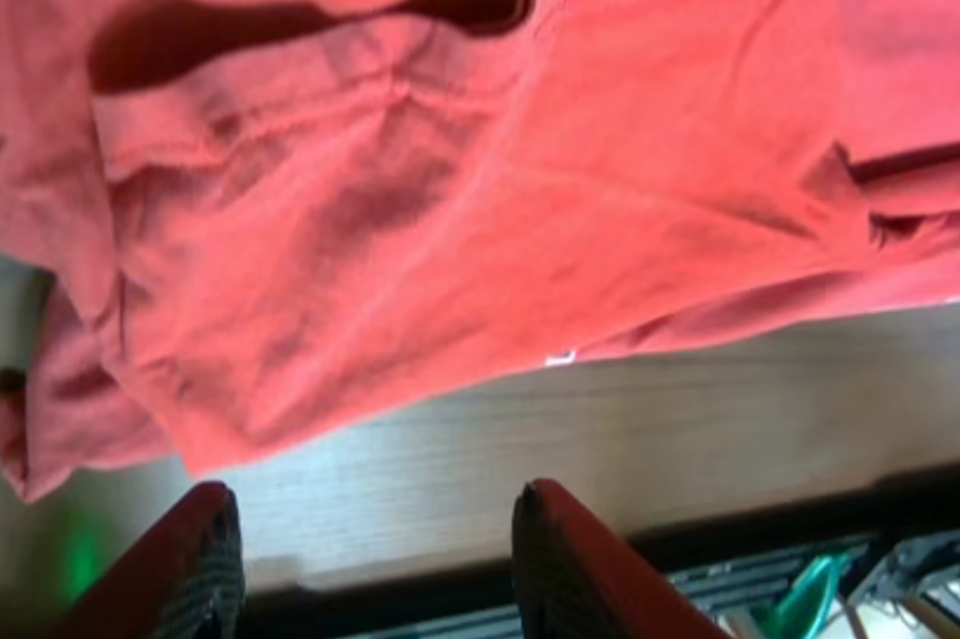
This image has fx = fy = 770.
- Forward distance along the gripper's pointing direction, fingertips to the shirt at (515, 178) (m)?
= 0.124
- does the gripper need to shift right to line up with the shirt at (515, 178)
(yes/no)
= yes
